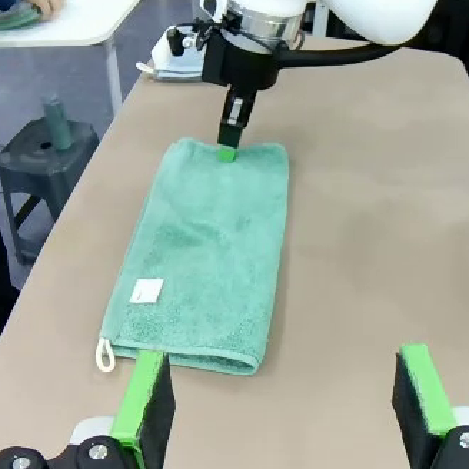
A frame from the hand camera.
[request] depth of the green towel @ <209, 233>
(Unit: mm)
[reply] Close to 604 mm.
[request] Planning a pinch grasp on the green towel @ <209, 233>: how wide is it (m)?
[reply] Approximately 0.169 m.
